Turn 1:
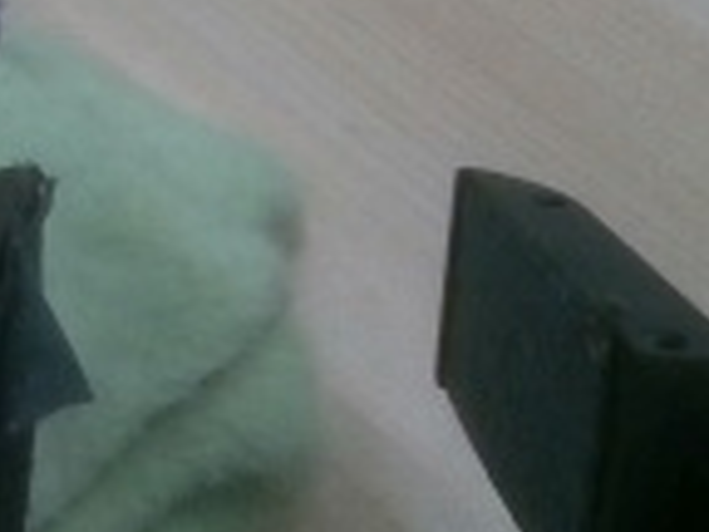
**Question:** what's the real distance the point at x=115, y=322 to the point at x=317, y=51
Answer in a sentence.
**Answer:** They're about 61 mm apart.

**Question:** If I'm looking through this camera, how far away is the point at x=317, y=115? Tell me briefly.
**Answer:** 155 mm or so.

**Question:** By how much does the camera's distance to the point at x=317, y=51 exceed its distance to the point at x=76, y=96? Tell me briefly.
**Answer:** Just about 32 mm.

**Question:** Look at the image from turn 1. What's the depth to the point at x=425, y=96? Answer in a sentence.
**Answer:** The camera is 158 mm from the point at x=425, y=96.

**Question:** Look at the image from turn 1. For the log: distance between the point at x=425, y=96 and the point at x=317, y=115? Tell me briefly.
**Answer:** 16 mm or so.

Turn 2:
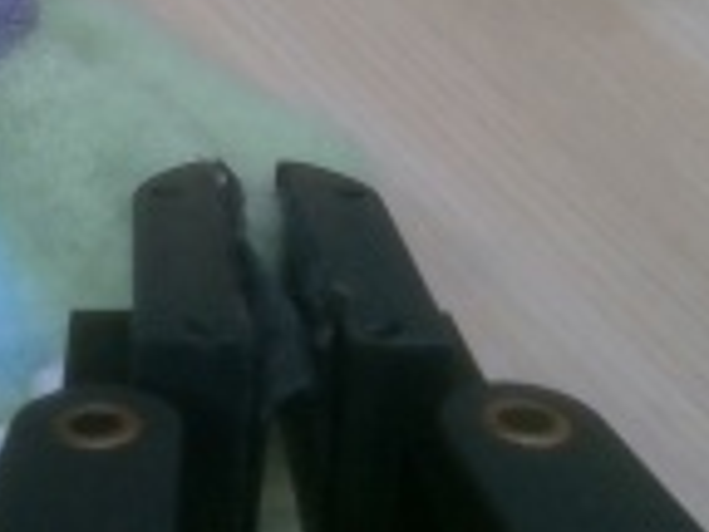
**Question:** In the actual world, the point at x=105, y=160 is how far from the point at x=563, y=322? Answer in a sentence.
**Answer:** It comes to 82 mm.

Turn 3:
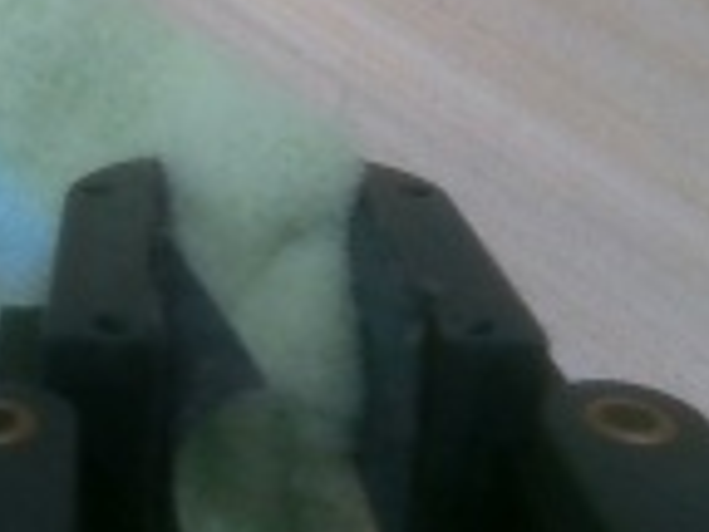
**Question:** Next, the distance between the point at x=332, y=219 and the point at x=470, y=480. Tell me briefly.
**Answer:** Straight line: 32 mm.

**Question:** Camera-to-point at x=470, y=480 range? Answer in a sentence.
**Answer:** I'd say 79 mm.

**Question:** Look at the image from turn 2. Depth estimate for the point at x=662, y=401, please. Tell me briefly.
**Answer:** Close to 159 mm.

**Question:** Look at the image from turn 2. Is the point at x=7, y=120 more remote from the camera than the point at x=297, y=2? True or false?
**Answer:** False.

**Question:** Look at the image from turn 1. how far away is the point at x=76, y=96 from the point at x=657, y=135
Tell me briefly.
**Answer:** ~83 mm

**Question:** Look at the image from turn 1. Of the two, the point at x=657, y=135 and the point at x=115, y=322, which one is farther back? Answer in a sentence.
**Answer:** The point at x=657, y=135 is further away.

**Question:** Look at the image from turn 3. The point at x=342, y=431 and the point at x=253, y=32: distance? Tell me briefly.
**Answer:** Best guess: 56 mm.

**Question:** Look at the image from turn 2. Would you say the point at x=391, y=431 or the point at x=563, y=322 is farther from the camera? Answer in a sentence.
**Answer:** The point at x=563, y=322 is farther.

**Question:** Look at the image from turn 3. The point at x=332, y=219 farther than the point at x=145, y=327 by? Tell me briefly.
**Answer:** Roughly 30 mm farther from the camera.

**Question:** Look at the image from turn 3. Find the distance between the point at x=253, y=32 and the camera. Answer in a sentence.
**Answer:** It's roughly 130 mm from the lens.

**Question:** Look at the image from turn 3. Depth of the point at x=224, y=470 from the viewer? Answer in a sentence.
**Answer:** I'd say 91 mm.

